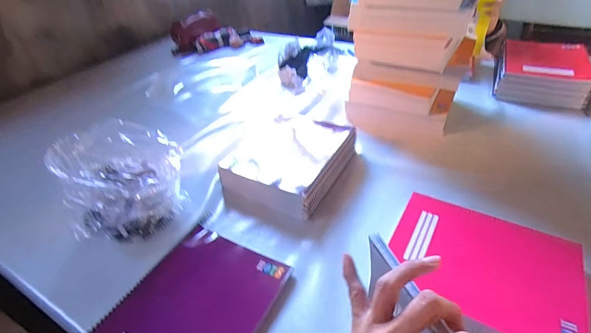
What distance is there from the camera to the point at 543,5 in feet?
5.658

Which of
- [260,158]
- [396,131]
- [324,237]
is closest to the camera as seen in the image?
[324,237]

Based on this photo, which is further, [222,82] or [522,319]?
[222,82]

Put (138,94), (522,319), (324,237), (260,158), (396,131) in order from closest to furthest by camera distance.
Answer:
(522,319) < (324,237) < (260,158) < (396,131) < (138,94)

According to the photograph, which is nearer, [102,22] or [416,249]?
[416,249]

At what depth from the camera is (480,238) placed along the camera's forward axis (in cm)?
50.0

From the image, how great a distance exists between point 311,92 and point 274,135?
26.1cm

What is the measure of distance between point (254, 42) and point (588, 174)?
115.7 cm

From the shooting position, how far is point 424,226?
521 mm

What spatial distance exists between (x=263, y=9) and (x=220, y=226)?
1.858m

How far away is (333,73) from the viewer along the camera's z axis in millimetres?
976

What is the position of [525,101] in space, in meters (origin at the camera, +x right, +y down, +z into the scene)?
(0.607, -0.173, 0.845)

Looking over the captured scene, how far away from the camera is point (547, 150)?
697 mm

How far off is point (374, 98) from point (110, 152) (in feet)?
1.966

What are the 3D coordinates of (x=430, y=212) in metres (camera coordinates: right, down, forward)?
(0.229, 0.078, 0.542)

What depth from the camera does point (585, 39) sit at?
2.015m

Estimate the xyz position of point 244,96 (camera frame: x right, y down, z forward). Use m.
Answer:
(-0.161, -0.222, 1.006)

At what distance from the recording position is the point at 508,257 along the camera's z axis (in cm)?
47.1

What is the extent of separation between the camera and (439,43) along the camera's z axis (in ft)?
2.183

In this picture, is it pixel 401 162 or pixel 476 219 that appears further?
pixel 401 162

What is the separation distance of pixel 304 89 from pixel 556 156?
2.105 feet

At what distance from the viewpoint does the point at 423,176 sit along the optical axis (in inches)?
27.20

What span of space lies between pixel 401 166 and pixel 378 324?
53.7 cm
